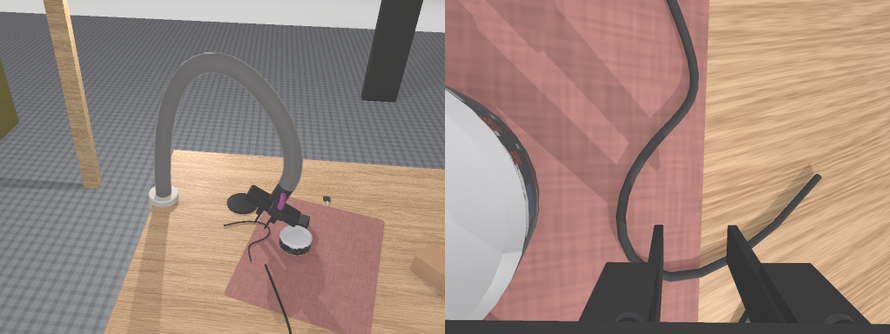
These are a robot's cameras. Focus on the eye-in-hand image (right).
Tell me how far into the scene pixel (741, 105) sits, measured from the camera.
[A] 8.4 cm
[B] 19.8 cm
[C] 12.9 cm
[C] 12.9 cm
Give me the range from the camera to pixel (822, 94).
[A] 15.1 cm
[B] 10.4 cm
[A] 15.1 cm
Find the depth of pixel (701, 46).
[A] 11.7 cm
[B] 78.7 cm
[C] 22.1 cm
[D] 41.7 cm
[A] 11.7 cm
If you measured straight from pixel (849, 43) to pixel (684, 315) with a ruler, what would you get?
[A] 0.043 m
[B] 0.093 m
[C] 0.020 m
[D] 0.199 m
[D] 0.199 m
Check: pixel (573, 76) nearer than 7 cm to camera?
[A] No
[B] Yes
[A] No
